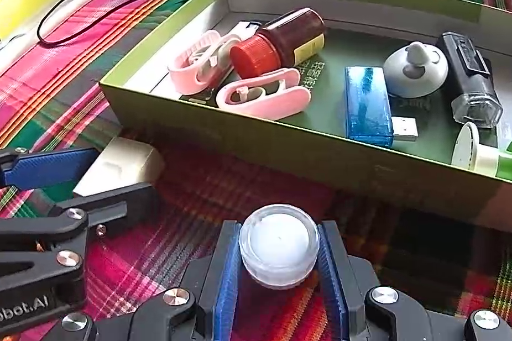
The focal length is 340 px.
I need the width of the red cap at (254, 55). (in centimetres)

2.6 centimetres.

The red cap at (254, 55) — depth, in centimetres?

18.2 centimetres.

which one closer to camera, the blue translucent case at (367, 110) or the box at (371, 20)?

The blue translucent case.

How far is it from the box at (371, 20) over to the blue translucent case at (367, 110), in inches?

4.1 inches.

